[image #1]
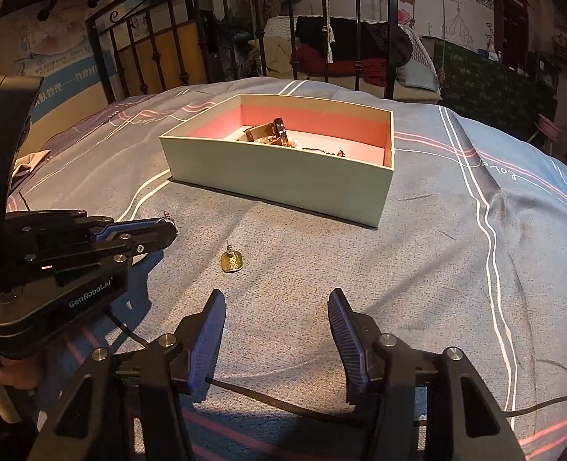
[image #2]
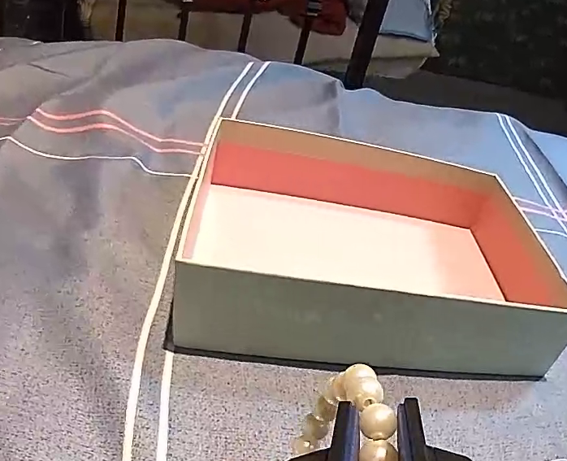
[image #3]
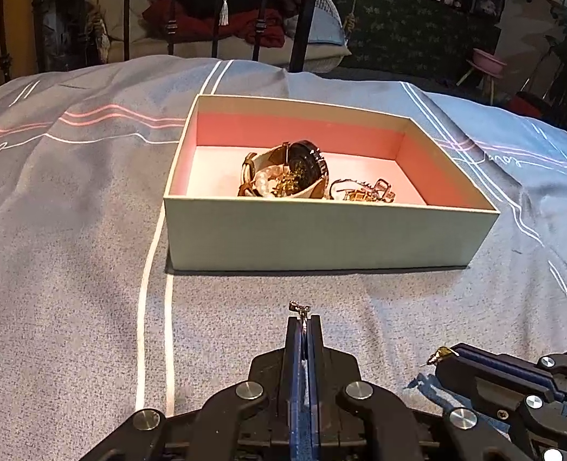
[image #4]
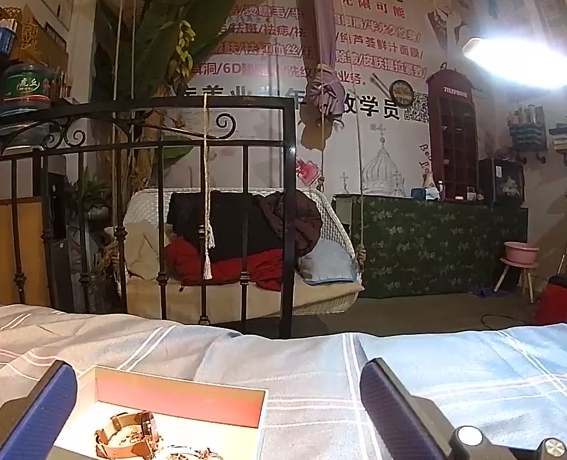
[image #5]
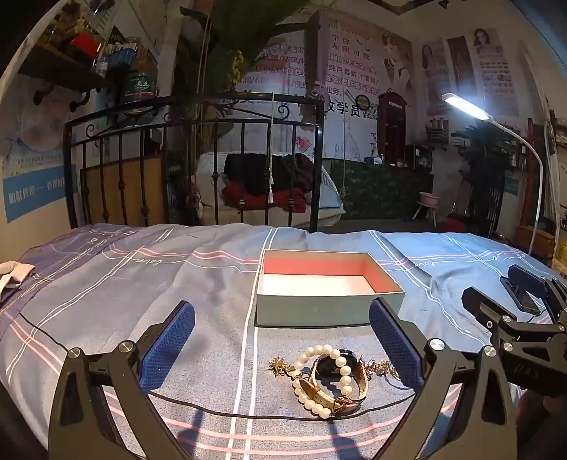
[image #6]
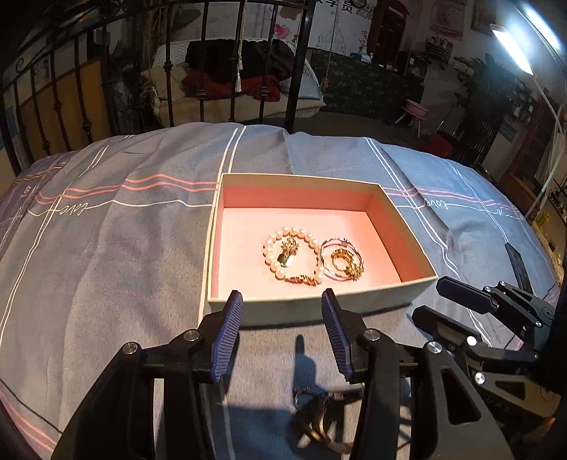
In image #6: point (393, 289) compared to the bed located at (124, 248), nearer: point (393, 289)
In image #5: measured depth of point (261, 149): 95.1in
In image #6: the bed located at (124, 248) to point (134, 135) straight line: 12.4in
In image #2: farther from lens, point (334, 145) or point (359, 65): point (359, 65)
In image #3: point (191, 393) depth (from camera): 4.9in
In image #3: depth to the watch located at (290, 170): 9.6in
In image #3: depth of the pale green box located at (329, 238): 6.8in
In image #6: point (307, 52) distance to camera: 61.0in
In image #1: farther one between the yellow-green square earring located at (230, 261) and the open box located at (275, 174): the open box
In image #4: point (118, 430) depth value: 10.9in
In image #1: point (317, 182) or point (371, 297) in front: point (371, 297)
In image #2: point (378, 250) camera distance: 12.3in
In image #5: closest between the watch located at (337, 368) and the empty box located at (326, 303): the watch
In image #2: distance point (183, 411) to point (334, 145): 7.8in
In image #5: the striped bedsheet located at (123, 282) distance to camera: 12.2in
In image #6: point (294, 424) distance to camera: 4.5in
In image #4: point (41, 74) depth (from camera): 45.5in
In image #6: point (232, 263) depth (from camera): 8.2in
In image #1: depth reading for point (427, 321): 4.1in
